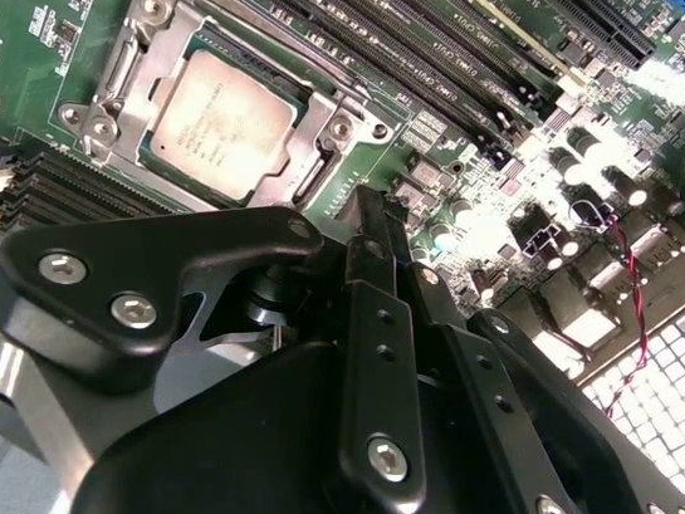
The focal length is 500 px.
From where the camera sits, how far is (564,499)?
0.070 meters

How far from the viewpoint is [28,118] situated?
6.86 inches

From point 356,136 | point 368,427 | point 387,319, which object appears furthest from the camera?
point 356,136

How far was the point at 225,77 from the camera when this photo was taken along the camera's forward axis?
15.8 cm

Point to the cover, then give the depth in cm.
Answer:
[148, 44], 15.7 cm

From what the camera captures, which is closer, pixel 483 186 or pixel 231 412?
pixel 231 412

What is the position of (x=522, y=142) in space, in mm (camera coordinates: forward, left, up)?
(158, -57, 37)

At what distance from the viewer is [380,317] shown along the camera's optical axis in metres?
0.094

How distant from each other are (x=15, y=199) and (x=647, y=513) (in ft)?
0.675

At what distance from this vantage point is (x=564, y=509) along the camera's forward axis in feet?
0.223

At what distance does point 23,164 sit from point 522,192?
0.595ft

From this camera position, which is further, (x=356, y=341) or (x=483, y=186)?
(x=483, y=186)

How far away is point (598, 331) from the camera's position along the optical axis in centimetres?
18.9

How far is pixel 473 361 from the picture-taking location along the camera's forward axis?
91mm

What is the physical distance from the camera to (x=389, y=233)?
144mm

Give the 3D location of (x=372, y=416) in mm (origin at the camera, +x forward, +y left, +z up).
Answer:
(69, -4, -22)

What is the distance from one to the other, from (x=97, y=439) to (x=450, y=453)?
0.051 meters

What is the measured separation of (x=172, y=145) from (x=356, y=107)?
0.065 meters
